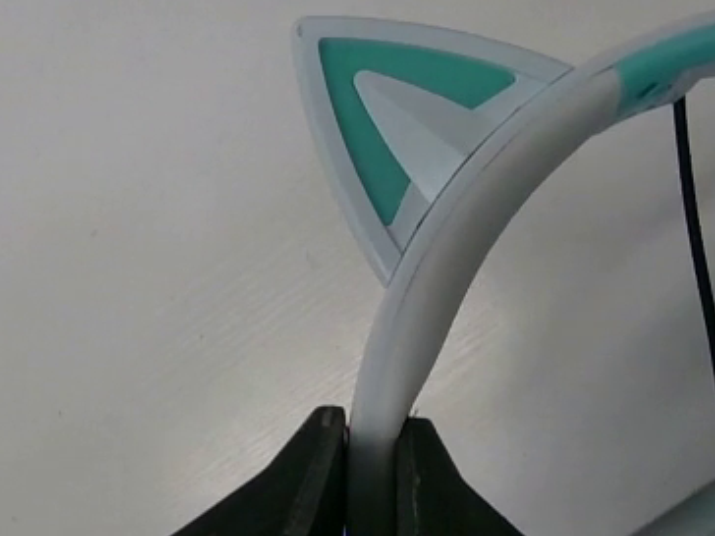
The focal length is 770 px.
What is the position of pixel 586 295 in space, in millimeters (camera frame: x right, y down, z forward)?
(101, 12, 334)

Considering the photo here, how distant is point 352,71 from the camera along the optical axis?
0.15m

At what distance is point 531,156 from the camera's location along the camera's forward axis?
137 mm

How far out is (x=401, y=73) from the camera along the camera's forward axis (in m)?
0.15

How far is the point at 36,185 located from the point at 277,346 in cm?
15.0

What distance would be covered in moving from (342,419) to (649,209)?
238 mm

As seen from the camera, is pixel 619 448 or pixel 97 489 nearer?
pixel 619 448

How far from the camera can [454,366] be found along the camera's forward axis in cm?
34.4

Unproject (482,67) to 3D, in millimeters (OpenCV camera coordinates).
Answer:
(24, -37, 148)

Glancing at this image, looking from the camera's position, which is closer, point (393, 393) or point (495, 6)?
point (393, 393)

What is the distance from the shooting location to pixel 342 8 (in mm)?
373

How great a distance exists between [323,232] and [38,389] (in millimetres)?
164

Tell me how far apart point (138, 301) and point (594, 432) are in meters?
0.22

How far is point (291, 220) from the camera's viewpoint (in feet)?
1.21

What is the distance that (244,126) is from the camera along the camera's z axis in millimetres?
378

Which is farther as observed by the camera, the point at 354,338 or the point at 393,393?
the point at 354,338

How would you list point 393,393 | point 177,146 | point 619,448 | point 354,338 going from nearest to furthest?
point 393,393 < point 619,448 < point 354,338 < point 177,146

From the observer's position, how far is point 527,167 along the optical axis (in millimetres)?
137

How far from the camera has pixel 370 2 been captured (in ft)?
1.21

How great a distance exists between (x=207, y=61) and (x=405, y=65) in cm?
25.8

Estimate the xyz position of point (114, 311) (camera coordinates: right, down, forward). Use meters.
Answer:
(-0.118, 0.022, 0.383)

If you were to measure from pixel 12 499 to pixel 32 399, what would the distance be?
51mm

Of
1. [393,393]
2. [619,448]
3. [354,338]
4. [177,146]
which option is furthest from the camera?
[177,146]
